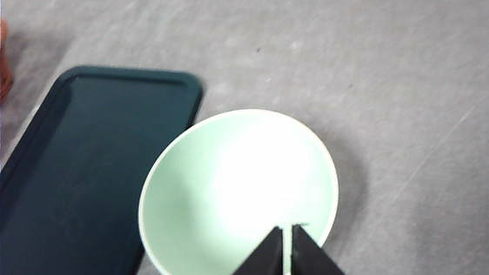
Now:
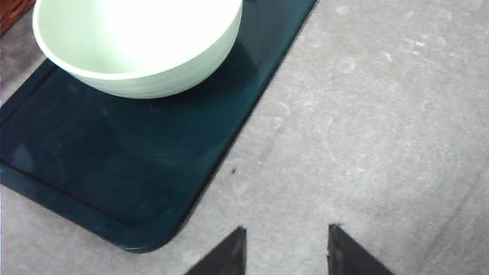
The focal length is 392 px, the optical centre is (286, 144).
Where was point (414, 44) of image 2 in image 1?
hidden
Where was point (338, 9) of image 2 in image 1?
[218, 107]
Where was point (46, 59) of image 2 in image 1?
out of view
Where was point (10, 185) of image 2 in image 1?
out of view
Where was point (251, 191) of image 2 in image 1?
out of view
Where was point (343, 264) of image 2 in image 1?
on the gripper
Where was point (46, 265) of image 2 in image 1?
out of view
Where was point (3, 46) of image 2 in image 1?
out of view
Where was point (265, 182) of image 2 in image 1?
out of view
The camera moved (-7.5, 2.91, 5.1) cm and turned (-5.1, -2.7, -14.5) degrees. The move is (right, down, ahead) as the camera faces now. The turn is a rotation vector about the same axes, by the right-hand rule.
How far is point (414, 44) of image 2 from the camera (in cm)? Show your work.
Same point in image 1: hidden, so can't triangulate
Depth ≈ 30.3 cm
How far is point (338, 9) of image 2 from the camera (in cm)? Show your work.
Same point in image 1: (218, 107)
Lens distortion: small
Corrected for the turn = (218, 107) rotated by (5.1, 2.7, 14.5) degrees = (252, 58)
Parallax in x = 252 − 338 = -86 px
Pixels from centre = 252 − 286 = -34 px
Depth = (focal length × move right − pixels from centre × move ahead) / parallax = (392 × (-7.5) − (-34) × 5.1) / (-86) = (-2940 − (-173.4)) / (-86) = -2766.6 / (-86) = 32.2 cm
